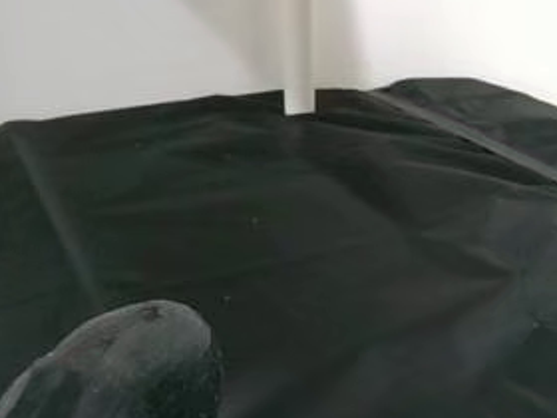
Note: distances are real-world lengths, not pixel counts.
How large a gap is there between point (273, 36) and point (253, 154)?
156 millimetres

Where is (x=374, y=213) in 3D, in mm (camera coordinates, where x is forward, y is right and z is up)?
(442, 53, -3)

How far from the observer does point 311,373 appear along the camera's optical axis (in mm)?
313

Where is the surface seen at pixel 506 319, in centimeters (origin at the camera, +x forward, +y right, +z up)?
(34.0, 9.8, -4.8)

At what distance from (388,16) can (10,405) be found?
24.50 inches

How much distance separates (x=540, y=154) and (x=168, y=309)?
465mm

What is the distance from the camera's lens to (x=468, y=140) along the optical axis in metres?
0.554

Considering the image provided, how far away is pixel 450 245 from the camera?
1.322 feet

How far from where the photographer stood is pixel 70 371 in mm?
76

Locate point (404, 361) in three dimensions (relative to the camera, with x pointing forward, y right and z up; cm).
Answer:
(31.8, 5.1, -6.1)

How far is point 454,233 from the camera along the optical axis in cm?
41.4

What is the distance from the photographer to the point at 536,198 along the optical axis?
44.7 cm

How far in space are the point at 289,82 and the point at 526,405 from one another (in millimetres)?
387

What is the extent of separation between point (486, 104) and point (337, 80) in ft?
0.407

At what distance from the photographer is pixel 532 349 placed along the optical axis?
1.047ft

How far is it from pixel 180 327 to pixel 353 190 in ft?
1.264

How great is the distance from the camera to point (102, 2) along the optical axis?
1.937ft

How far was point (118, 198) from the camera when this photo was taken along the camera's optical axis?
18.36 inches
